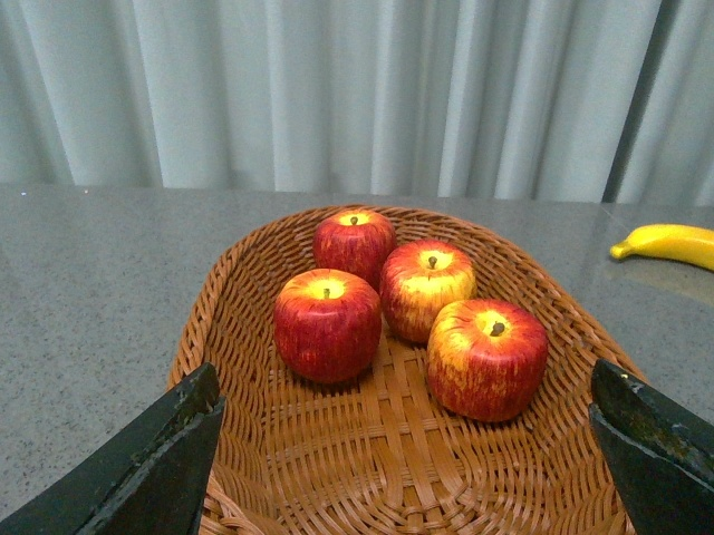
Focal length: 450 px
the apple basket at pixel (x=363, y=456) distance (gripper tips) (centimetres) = 16.7
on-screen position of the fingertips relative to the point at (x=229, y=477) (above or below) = above
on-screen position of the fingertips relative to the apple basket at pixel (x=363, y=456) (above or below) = above
